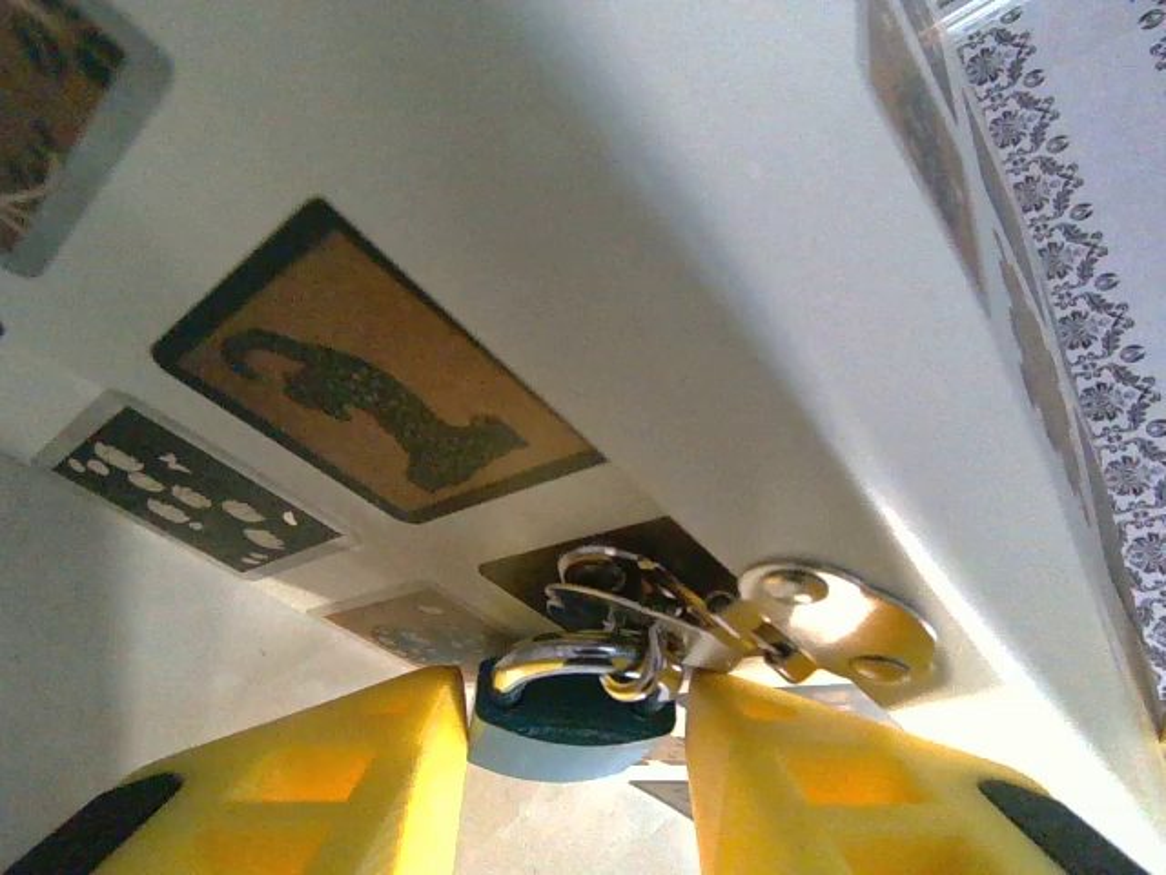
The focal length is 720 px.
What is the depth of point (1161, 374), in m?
0.530
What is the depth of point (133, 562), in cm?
8.6
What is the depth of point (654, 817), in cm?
14.4
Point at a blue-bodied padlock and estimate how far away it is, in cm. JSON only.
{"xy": [549, 720], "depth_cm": 8.7}
